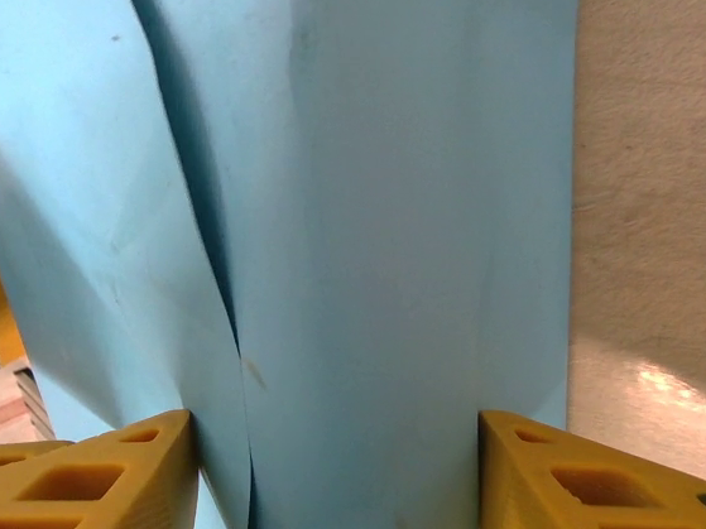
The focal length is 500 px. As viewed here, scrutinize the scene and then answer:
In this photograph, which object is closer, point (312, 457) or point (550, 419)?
point (312, 457)

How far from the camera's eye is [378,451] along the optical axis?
80 millimetres

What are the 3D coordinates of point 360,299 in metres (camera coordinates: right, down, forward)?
(0.001, 0.005, 0.074)

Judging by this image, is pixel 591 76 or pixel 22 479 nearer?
pixel 22 479

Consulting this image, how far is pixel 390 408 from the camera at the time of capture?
79mm

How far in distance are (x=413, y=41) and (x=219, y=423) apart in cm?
7.0

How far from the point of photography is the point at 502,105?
0.085m

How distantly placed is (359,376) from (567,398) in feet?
0.211

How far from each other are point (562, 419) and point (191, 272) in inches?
3.52

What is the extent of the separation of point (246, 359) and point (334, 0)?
54mm

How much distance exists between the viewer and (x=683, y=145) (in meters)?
0.086

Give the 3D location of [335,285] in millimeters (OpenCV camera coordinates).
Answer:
(-3, 3, 73)

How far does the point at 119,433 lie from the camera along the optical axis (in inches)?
3.15

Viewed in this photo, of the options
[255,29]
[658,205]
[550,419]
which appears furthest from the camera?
[550,419]

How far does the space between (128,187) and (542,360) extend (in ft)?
0.294

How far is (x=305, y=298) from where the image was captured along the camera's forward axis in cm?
7.3

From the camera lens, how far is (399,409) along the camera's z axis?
80mm

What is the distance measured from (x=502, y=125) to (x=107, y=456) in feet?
0.271

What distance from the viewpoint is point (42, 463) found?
0.230 ft

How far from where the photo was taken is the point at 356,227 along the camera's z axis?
0.235 ft

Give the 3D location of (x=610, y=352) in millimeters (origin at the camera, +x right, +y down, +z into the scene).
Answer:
(54, 19, 106)

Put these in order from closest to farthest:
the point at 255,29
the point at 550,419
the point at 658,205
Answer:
1. the point at 255,29
2. the point at 658,205
3. the point at 550,419

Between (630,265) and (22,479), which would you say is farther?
(630,265)
